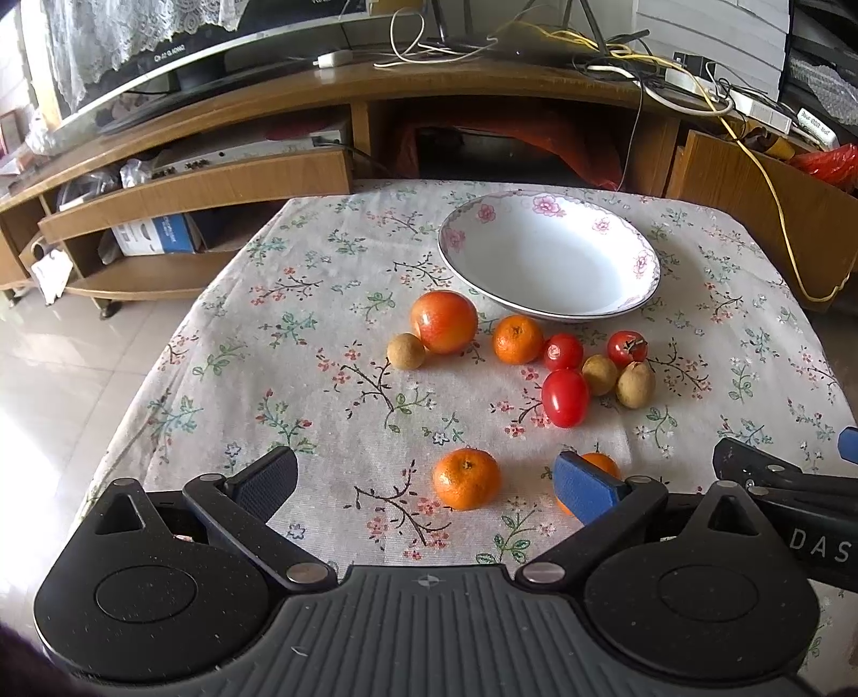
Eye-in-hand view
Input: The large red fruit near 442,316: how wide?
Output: 4.2 cm
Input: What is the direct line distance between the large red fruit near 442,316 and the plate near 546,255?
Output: 14.3 cm
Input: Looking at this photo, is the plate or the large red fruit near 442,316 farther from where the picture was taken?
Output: The plate
